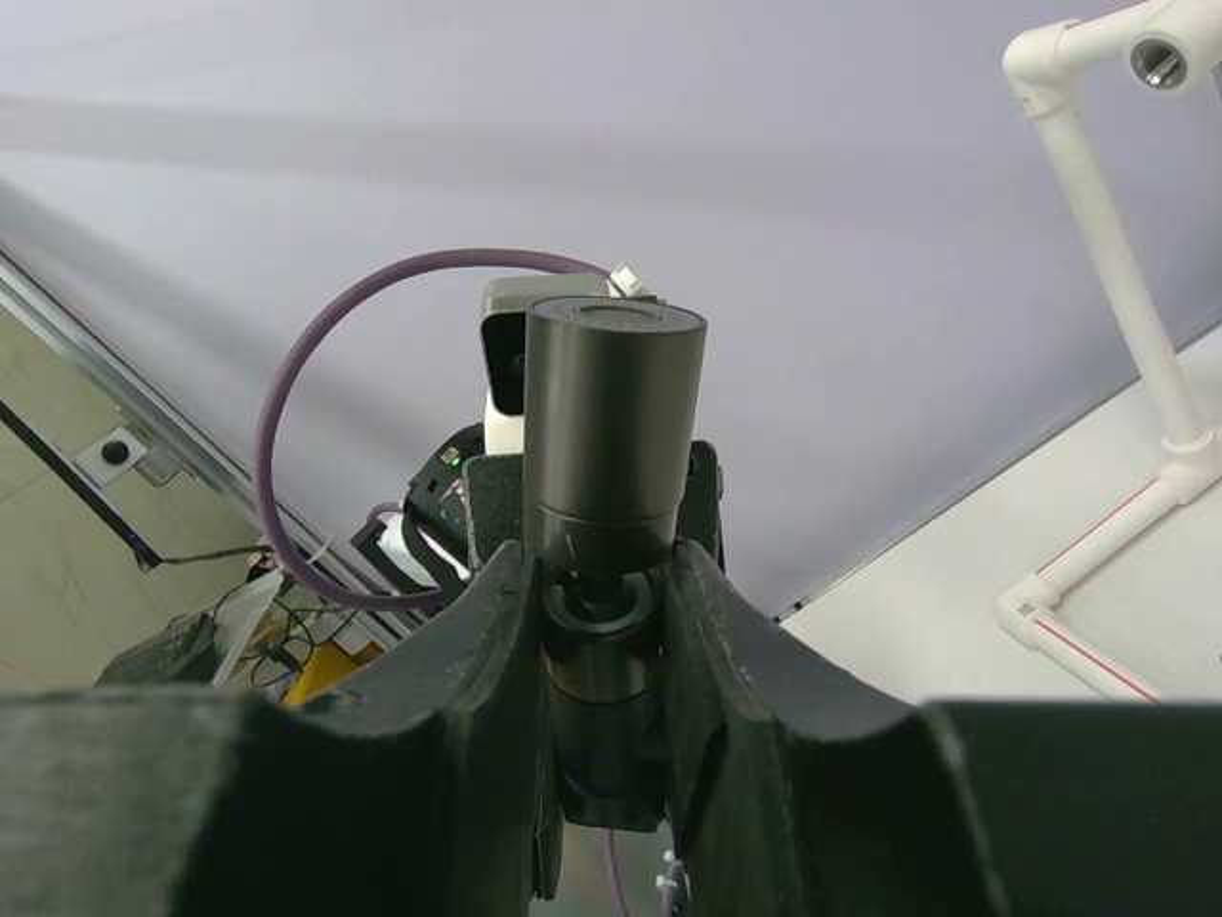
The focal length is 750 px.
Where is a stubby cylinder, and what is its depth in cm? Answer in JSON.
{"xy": [613, 363], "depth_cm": 10.8}
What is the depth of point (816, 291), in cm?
73.5
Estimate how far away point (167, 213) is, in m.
0.66
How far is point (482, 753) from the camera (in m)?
0.07
